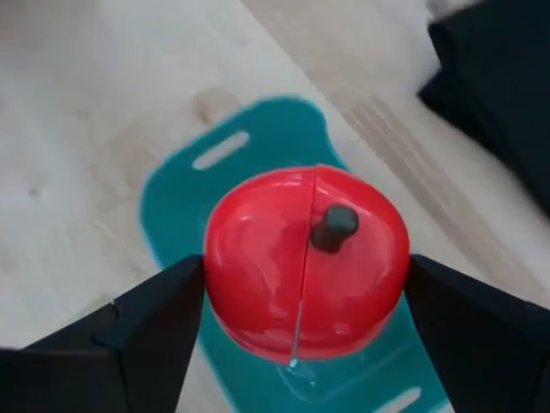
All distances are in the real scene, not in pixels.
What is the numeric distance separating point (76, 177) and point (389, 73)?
0.22 metres

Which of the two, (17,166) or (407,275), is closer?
(407,275)

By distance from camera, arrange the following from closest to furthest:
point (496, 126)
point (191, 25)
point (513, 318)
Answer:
point (513, 318), point (496, 126), point (191, 25)

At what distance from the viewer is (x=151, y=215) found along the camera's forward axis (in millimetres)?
186

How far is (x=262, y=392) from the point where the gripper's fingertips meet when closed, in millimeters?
112

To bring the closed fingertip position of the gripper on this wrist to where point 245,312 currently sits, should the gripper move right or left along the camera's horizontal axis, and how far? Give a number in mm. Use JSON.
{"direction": "left", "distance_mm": 17}

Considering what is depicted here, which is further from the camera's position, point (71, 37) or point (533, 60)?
point (71, 37)

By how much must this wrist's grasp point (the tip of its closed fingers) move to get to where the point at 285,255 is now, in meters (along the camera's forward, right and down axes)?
(-0.020, -0.007, -0.008)

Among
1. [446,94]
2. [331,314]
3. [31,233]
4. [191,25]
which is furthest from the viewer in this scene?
[191,25]

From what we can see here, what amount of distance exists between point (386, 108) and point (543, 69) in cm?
8.7

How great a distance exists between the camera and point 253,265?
0.295ft

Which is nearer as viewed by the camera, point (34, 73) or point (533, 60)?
point (533, 60)

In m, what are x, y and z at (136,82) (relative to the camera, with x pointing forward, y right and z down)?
(0.270, -0.101, -0.091)

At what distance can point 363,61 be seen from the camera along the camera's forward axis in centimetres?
24.7

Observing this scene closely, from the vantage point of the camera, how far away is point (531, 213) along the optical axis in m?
0.21

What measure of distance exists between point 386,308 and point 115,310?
0.206ft

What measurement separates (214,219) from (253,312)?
1.06 inches

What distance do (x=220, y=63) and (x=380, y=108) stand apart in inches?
4.57

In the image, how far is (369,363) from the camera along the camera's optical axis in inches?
7.87

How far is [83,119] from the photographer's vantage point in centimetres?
26.8

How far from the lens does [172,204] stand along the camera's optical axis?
0.19 m

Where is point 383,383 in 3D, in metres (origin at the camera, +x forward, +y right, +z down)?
(0.196, 0.058, 0.095)

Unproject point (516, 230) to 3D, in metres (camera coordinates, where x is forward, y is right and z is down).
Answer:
(0.207, 0.135, 0.013)

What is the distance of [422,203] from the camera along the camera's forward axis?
0.715 ft

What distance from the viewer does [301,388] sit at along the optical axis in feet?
0.66

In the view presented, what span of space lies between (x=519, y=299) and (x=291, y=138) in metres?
0.14

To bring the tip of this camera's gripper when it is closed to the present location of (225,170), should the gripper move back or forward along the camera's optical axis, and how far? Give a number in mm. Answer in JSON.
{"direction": "forward", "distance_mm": 93}
